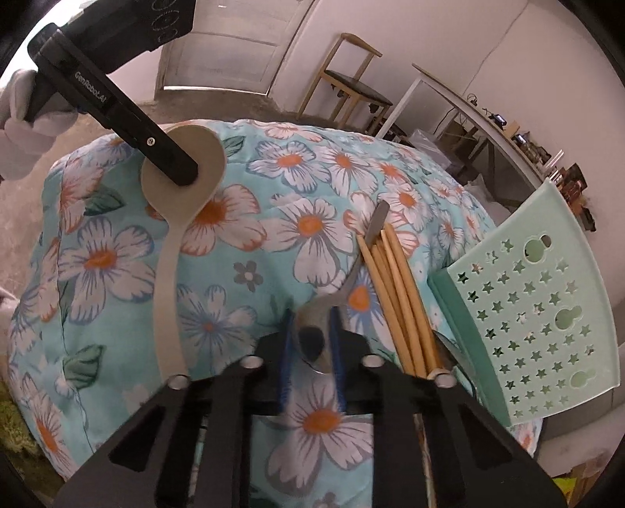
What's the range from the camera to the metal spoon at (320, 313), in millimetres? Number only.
137
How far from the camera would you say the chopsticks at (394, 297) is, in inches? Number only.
6.9
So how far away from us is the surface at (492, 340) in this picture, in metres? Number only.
0.167
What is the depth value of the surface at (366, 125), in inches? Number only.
71.6
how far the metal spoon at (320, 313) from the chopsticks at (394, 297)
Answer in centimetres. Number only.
7.1
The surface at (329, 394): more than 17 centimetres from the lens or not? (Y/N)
N.
